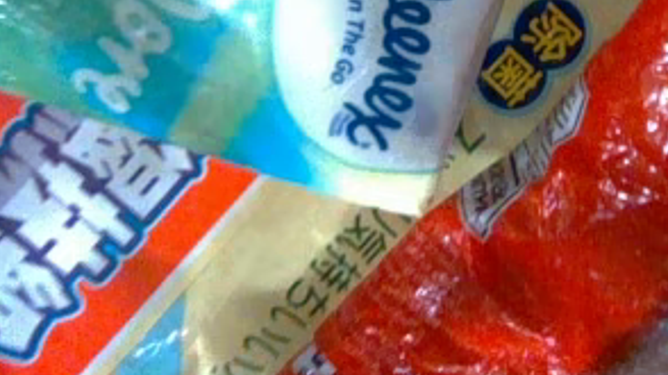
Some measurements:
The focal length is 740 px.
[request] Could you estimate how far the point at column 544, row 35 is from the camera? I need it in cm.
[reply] 11.9 cm or so.
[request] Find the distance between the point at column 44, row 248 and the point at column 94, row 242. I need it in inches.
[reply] It comes to 0.3 in.
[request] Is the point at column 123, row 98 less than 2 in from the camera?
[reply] Nope.
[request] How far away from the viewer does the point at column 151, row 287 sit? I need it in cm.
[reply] It's about 13.6 cm away.
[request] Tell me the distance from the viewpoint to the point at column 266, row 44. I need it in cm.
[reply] Approximately 9.8 cm.
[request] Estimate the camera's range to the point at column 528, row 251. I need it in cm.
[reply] 10.9 cm from the camera.
